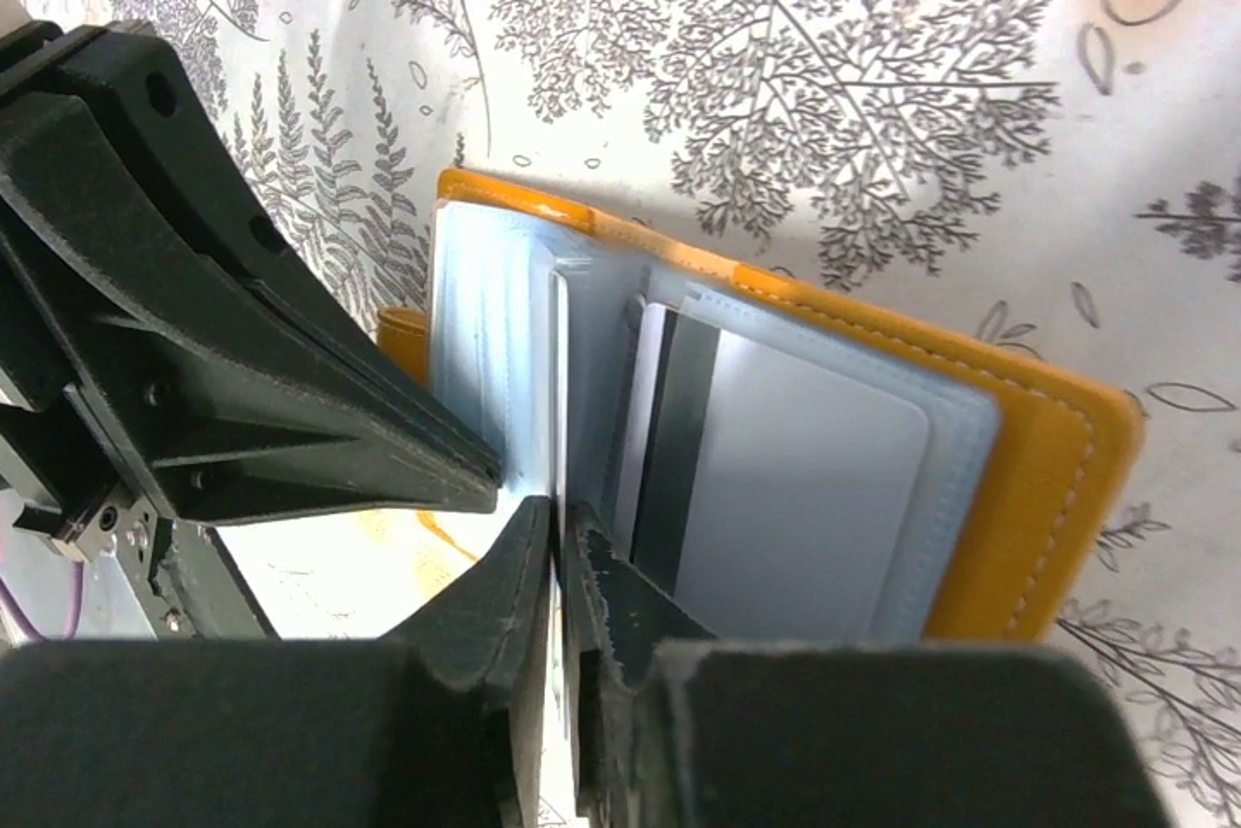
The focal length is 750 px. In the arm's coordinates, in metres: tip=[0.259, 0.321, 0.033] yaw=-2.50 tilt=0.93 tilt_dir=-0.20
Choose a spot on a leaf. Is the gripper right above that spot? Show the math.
Leaf: at (1186, 397)
Where the gripper would land: (637, 483)
Offset right in the image ≈ 0.093 m
Offset up in the image ≈ 0.032 m
Image right, in the arm's axes = (cos(yaw), sin(yaw)) = (cos(-2.50), sin(-2.50)) = (-0.801, -0.598)
Image up, in the arm's axes = (-sin(yaw), cos(yaw)) = (0.598, -0.801)
Move = offset right × image right + offset up × image up = 0.093 × (-0.801, -0.598) + 0.032 × (0.598, -0.801) = (-0.055, -0.081) m
Target = tip + move = (0.259, 0.321) + (-0.055, -0.081) = (0.204, 0.240) m
Length of the move = √((-0.055)² + (-0.081)²) = 0.098 m
Lined up (within 0.02 m)? 0.098 ≥ 0.02, so no
